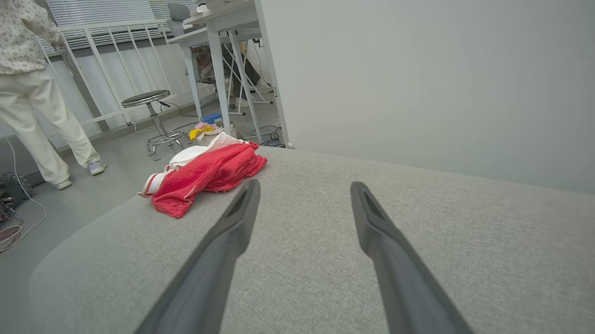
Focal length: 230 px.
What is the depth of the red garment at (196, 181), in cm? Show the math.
Physical size ~ 19.1 cm
Edges: (154, 205), (253, 152)
Apparent size = sqrt((253 - 154)**2 + (205 - 152)**2) = 112 px
Distance = focal length * physical size / apparent size = 230 * 19.1 / 112 = 39.2 cm
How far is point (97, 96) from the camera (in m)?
2.360
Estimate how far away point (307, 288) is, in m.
0.221
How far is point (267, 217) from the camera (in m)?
0.324
